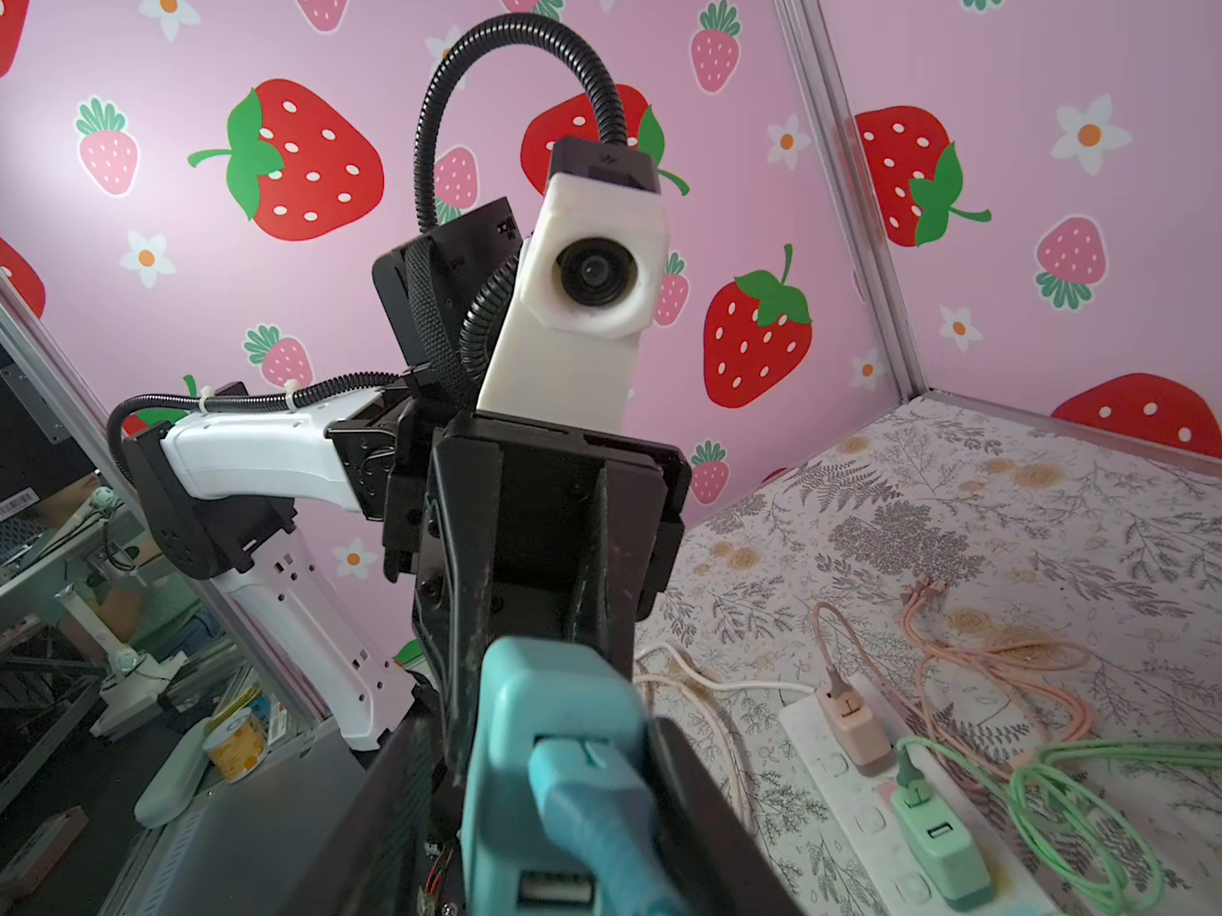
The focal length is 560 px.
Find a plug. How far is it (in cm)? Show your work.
Pixel: (856, 729)
Edge pixels: (827, 688), (884, 768)
Span in the image = √((884 - 827)² + (768 - 688)²) = 98 px
Physical span ≈ 6.5 cm
Distance from the camera = focal length · physical span / span in the image = 560 · 6.5 / 98 = 37.1 cm
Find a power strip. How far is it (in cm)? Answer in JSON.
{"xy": [856, 795], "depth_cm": 38.7}
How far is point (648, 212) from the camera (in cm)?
13.8
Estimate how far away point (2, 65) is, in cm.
62.3
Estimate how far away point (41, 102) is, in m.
0.64
